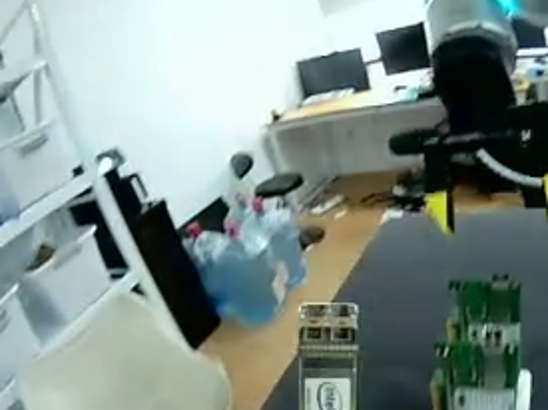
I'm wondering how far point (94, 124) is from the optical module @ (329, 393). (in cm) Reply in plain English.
From the optical module @ (329, 393) to point (94, 124) it is 222cm.
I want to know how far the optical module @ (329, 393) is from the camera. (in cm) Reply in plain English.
The estimated depth of the optical module @ (329, 393) from the camera is 10cm.
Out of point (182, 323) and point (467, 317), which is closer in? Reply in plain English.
Looking at point (182, 323) and point (467, 317), what sits nearer the lens is point (467, 317).
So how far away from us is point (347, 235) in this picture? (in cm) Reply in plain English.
The z-distance from the camera to point (347, 235) is 258cm.
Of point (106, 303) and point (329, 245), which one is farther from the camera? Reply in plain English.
Seen from the camera, of point (329, 245) and point (106, 303) the further one is point (329, 245).
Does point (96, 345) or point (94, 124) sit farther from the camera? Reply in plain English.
Out of point (96, 345) and point (94, 124), the one further from the camera is point (94, 124).
